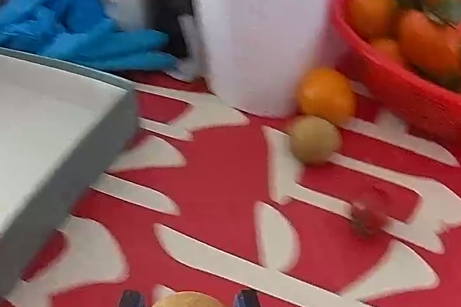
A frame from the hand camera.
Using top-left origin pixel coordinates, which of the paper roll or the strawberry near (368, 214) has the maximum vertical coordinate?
the strawberry
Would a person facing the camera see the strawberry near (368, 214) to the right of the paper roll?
no
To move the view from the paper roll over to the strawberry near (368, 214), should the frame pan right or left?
right
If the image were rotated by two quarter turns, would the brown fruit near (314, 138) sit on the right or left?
left
